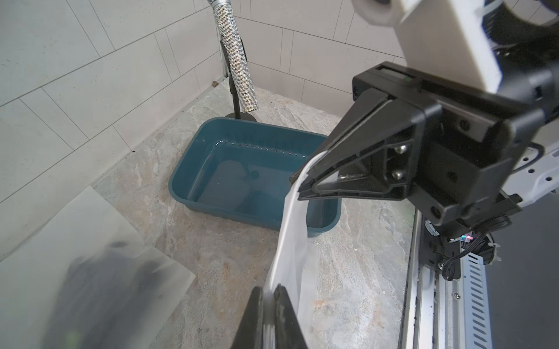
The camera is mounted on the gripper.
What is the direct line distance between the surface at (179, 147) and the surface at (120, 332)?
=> They're about 38.3 cm apart.
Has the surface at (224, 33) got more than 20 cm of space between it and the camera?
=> Yes
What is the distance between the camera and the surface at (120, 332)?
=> Somewhere near 31.2 cm.
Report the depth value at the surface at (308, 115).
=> Depth: 62.8 cm.
